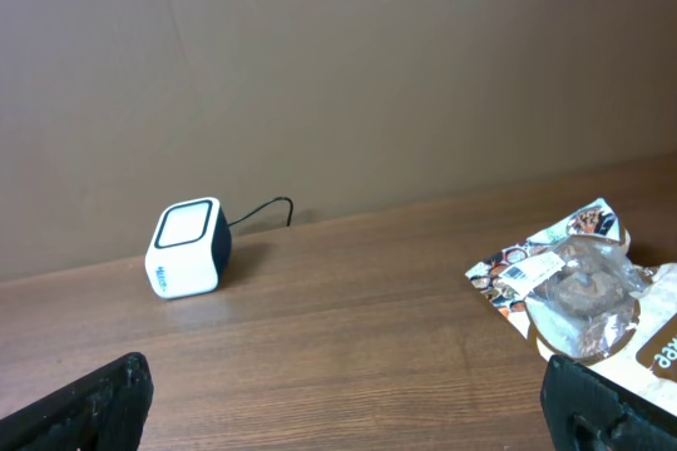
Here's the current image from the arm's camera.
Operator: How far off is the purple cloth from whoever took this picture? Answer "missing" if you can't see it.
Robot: missing
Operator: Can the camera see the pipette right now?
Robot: no
